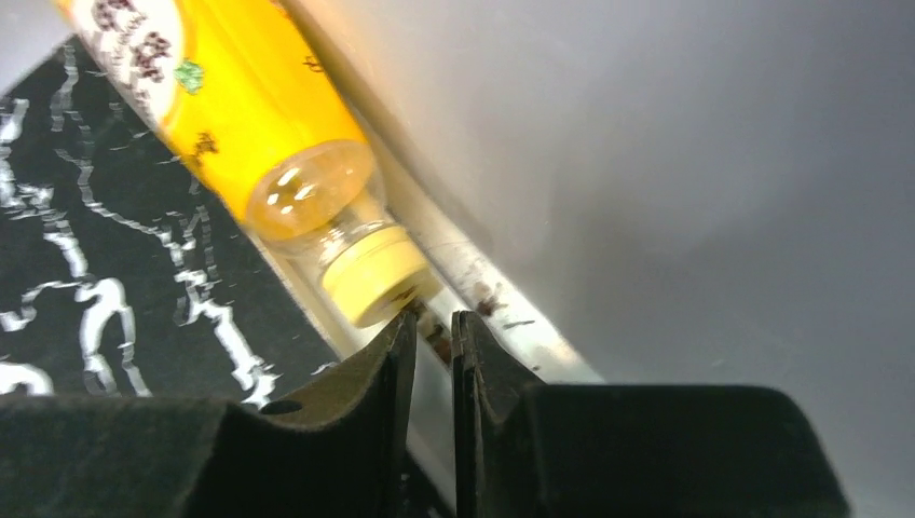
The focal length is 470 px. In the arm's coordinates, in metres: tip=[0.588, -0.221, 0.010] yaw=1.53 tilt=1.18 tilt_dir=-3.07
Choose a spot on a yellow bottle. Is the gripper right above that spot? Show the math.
Yellow bottle: at (210, 65)
Going straight down, the gripper lands at: (432, 317)
Gap right in the image ≈ -0.049 m
Gap up in the image ≈ 0.064 m
Image right, in the arm's axes = (cos(yaw), sin(yaw)) = (cos(1.53), sin(1.53)) = (0.041, 0.999)
Image up, in the arm's axes = (-sin(yaw), cos(yaw)) = (-0.999, 0.041)
Move = gap right × image right + gap up × image up = -0.049 × (0.041, 0.999) + 0.064 × (-0.999, 0.041) = (-0.066, -0.046) m
Goal = tip + move = (0.588, -0.221) + (-0.066, -0.046) = (0.522, -0.267) m
Length of the move = √((-0.066)² + (-0.046)²) = 0.080 m
Lined up (within 0.02 m)? 0.080 ≥ 0.02, so no
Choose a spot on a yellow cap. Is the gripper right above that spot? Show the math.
Yellow cap: at (376, 275)
Going straight down, the gripper lands at: (432, 317)
Gap right in the image ≈ -0.007 m
Gap up in the image ≈ 0.007 m
Image right, in the arm's axes = (cos(yaw), sin(yaw)) = (cos(1.53), sin(1.53)) = (0.041, 0.999)
Image up, in the arm's axes = (-sin(yaw), cos(yaw)) = (-0.999, 0.041)
Move = gap right × image right + gap up × image up = -0.007 × (0.041, 0.999) + 0.007 × (-0.999, 0.041) = (-0.007, -0.007) m
Goal = tip + move = (0.588, -0.221) + (-0.007, -0.007) = (0.581, -0.228) m
Length of the move = √((-0.007)² + (-0.007)²) = 0.010 m
Lined up (within 0.02 m)? 0.010 < 0.02, so yes
